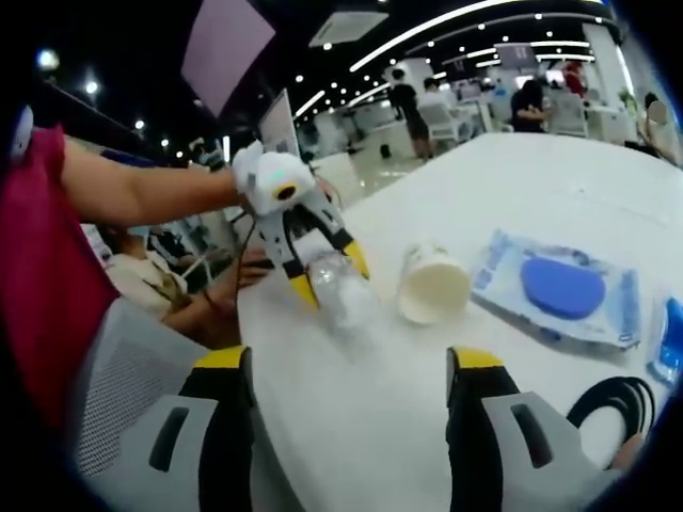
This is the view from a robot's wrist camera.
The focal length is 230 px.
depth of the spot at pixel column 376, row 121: 4416 millimeters
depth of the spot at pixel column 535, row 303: 159 millimeters
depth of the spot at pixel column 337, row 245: 273 millimeters
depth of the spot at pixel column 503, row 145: 609 millimeters
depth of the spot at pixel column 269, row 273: 462 millimeters
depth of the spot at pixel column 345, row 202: 2044 millimeters
